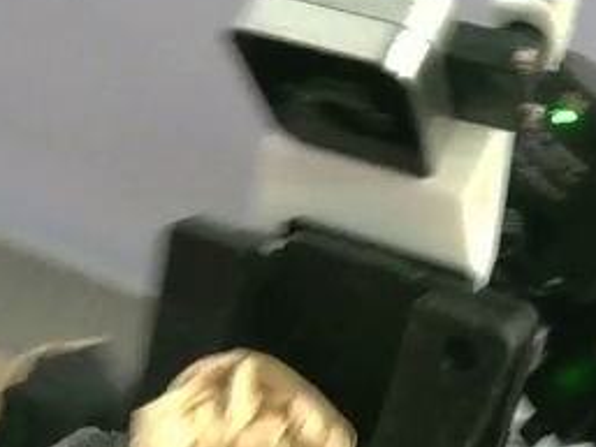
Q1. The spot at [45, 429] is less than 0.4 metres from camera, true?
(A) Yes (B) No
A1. (A)

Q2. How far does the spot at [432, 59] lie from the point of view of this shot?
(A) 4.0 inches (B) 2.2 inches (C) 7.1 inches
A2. (C)

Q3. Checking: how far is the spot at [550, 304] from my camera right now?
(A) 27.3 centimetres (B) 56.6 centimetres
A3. (A)

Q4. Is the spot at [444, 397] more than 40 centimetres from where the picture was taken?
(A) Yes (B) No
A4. (B)

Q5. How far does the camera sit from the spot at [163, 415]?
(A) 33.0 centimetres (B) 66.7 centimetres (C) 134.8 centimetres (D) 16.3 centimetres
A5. (D)

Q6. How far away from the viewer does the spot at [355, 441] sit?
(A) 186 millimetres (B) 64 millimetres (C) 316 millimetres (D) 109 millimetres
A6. (A)

